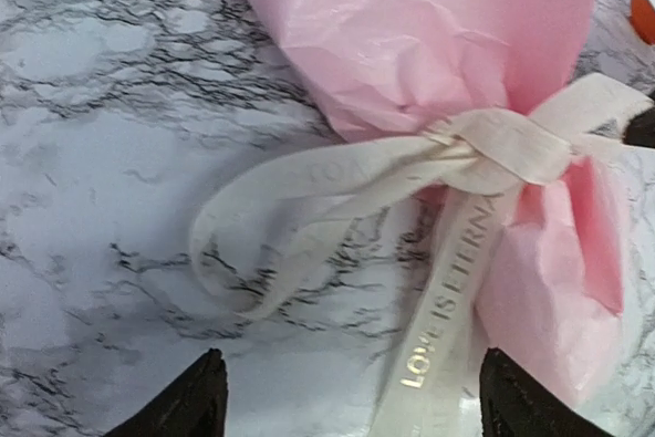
Query: If the gripper's lateral error is its position minus the cream lettered ribbon @ <486, 152>'s, with rightward positive in the camera view, is that error negative or positive?
Result: Negative
Query: In the unaltered camera image, is the cream lettered ribbon @ <486, 152> to the right or left of the gripper?
Result: Right
